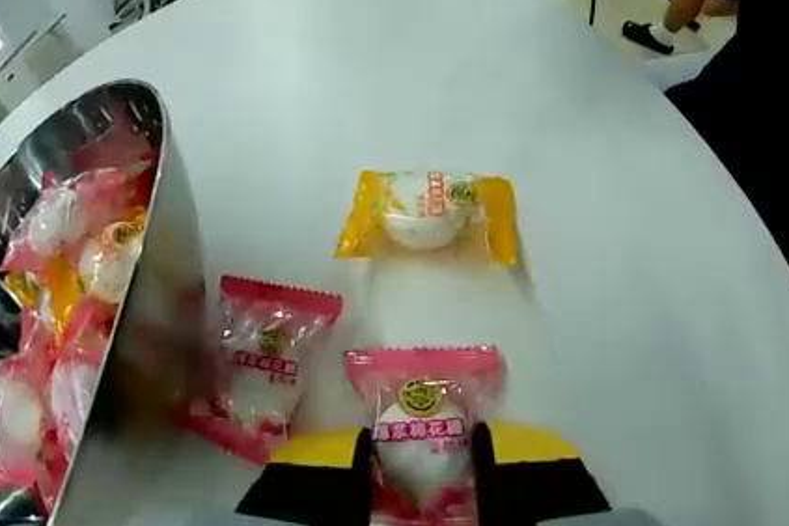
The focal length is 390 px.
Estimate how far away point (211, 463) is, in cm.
12.1
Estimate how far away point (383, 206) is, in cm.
15.5
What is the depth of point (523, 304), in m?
0.147
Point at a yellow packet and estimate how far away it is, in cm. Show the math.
Position in the image: (415, 211)
Endpoints: (351, 211), (513, 220)
Span in the image = sqrt((513 - 351)**2 + (220 - 211)**2) = 162 px
Actual span ~ 6.6 cm
Depth = focal length * actual span / span in the image = 390 * 6.6 / 162 = 15.9 cm
